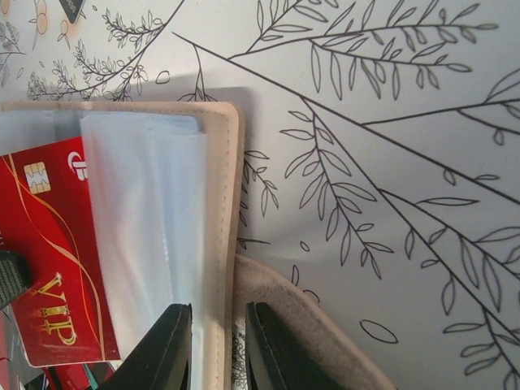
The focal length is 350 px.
Operator: Suppose the image is cut down the middle and the two halves trade places. Would the red card at (28,183) then sit in the left-hand half?
Robot: No.
Operator: Suppose the robot wants the red card at (28,183) to leave its view as fast as possible. Should it rotate the camera left or right?
Robot: Right.
